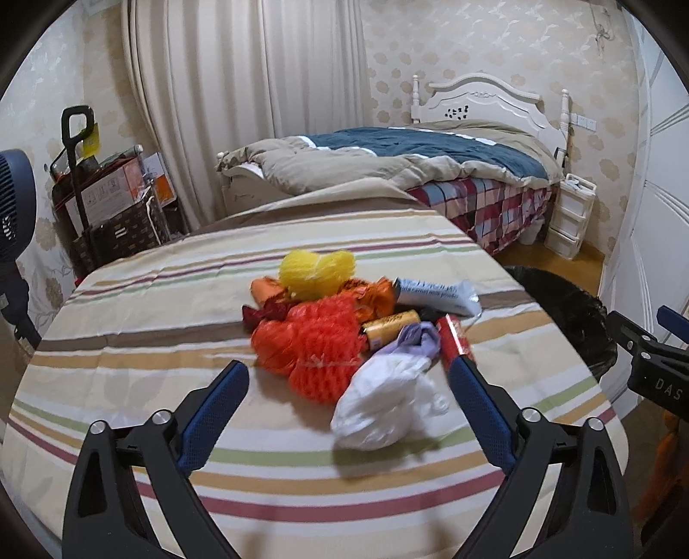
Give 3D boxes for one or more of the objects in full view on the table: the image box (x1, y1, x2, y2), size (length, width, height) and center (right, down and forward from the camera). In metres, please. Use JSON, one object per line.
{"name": "white plastic bag", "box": [331, 354, 449, 450], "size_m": [0.070, 0.045, 0.054], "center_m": [0.025, 0.080, 0.150]}

